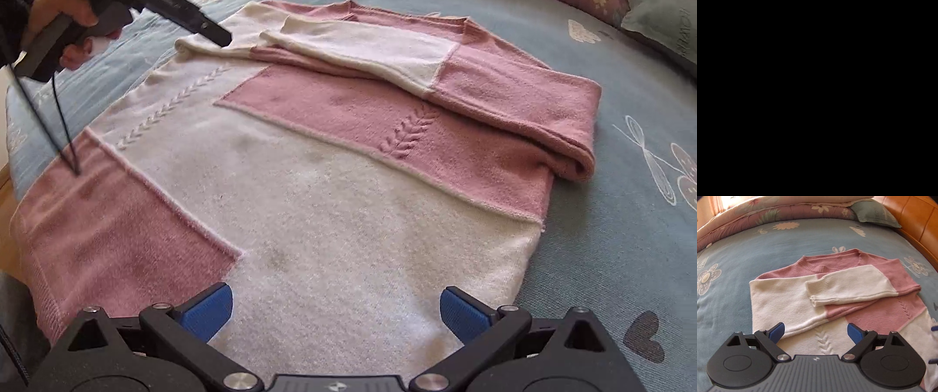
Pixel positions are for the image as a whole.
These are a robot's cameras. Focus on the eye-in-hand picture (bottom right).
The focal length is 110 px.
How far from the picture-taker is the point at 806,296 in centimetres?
22.8

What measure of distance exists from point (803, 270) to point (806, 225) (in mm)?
393

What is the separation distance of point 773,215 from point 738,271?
507 millimetres

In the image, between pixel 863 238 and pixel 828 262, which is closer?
pixel 828 262

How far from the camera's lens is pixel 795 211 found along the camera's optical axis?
55.1cm

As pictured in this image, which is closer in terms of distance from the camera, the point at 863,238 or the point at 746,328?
the point at 746,328

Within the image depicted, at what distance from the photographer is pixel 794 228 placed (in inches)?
18.73

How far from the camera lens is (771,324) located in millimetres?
183

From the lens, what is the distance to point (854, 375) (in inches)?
1.63

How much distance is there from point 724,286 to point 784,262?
19.6cm

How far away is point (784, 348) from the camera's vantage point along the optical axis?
0.168 m

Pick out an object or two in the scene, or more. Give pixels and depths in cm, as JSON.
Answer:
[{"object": "cream sleeve", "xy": [847, 287], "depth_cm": 24.6}, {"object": "blue sheet", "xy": [742, 256], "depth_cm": 32.6}, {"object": "grey-green pillow", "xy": [874, 212], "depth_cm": 53.6}, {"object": "rolled quilt", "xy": [757, 215], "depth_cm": 49.5}]

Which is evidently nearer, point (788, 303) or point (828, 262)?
point (788, 303)

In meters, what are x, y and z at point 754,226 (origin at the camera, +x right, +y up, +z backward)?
(-0.400, 0.459, -0.531)

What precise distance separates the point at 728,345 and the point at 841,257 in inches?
13.55

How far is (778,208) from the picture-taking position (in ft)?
1.685

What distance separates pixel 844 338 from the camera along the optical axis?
0.604 feet

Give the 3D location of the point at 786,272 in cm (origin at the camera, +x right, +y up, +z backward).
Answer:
(-7.6, 6.4, -27.4)
